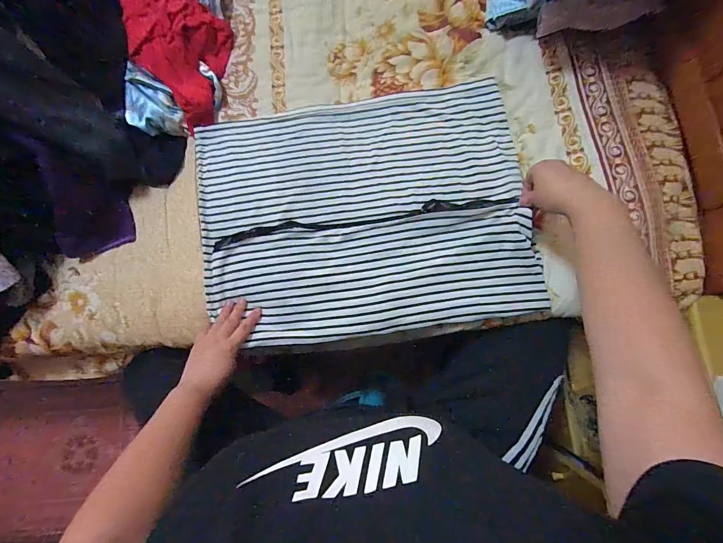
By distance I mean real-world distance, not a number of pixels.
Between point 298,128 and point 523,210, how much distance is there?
0.389 m

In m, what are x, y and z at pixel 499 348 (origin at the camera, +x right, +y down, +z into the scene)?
(0.208, 0.117, 0.521)

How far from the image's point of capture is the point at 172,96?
0.594 m

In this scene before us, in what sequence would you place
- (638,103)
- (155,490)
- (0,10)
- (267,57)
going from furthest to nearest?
(267,57), (638,103), (0,10), (155,490)

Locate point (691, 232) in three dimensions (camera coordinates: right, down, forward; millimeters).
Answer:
(500, -59, 525)

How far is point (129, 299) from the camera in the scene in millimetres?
570

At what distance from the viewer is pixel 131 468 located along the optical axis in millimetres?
358

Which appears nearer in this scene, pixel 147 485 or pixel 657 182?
pixel 147 485

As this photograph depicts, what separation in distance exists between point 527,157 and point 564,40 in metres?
0.205

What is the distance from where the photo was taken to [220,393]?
48.0cm

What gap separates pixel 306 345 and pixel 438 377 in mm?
218

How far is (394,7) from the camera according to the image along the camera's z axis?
623 mm

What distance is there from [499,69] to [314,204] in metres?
0.386

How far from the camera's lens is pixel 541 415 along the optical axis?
484mm

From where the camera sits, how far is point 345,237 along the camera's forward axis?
0.562m

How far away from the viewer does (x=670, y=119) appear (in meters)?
0.537

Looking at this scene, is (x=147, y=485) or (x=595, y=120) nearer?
(x=147, y=485)

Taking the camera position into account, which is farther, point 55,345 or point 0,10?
point 55,345

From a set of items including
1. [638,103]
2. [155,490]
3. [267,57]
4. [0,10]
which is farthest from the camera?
[267,57]

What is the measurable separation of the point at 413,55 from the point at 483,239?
0.360m

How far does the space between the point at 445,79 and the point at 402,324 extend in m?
0.429

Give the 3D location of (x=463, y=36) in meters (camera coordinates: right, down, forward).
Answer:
(0.178, -0.410, 0.603)

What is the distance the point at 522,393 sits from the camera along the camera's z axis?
19.52 inches
